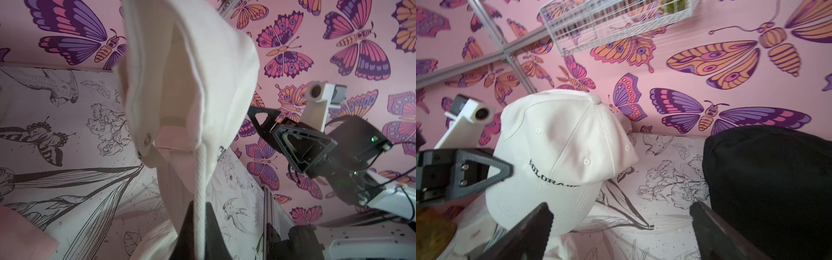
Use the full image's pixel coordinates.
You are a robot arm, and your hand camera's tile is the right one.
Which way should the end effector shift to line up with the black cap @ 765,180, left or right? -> Right
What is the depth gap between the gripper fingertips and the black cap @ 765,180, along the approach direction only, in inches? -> 3.9 in
